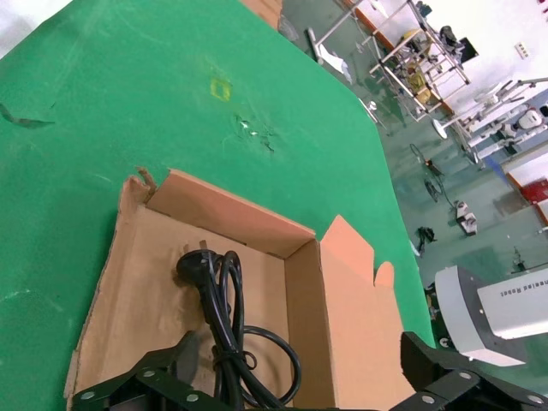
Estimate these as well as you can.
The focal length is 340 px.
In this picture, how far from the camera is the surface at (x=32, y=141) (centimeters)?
roughly 27.0 centimeters

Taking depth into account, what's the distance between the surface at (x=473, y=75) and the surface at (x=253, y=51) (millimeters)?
roughly 5418 millimeters

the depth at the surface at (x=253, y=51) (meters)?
roughly 0.600 meters

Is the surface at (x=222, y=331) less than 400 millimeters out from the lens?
yep

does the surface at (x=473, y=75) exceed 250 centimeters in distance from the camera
yep

